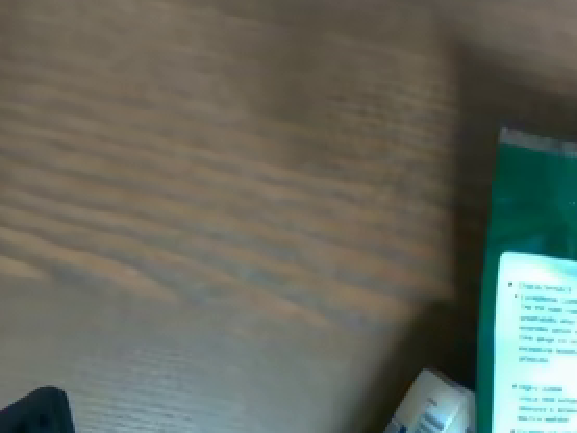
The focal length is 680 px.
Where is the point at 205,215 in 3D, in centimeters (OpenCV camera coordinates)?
(-3.9, -0.1, 32.4)

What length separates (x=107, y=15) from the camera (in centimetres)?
33.2

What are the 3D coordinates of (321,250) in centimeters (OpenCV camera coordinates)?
(1.6, 1.6, 32.3)

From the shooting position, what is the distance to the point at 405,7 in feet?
1.10

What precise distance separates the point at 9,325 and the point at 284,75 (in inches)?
6.80

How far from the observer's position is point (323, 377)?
318 mm

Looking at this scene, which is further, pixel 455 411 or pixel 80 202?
pixel 80 202

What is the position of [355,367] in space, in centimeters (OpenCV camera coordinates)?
(3.2, 7.0, 31.8)

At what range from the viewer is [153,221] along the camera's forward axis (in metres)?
0.32

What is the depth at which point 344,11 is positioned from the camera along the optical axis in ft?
1.10

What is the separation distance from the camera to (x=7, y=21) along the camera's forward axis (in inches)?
13.01

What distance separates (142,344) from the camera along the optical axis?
0.32 m

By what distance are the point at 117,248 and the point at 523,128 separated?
20.5 cm

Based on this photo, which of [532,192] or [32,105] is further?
[32,105]

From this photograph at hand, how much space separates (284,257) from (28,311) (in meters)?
0.12

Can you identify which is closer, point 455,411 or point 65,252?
point 455,411

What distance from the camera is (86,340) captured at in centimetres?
31.8

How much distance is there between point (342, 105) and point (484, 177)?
0.08m

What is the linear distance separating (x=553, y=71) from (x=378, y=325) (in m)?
0.15

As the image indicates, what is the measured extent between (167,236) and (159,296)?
0.03 meters

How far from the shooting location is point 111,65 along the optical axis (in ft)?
1.08
